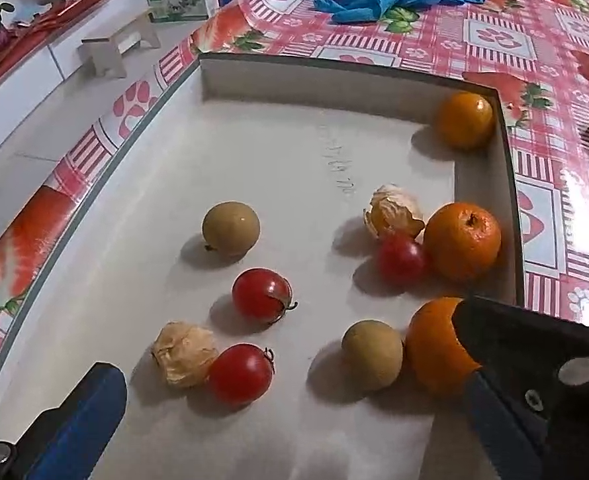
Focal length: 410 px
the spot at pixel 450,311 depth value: 15 cm.
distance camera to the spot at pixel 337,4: 38 cm.
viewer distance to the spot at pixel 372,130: 26 cm.
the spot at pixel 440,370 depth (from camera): 14 cm.
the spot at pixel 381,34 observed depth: 35 cm.
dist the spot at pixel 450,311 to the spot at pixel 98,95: 160 cm.
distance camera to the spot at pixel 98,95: 139 cm.
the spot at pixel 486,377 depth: 8 cm.
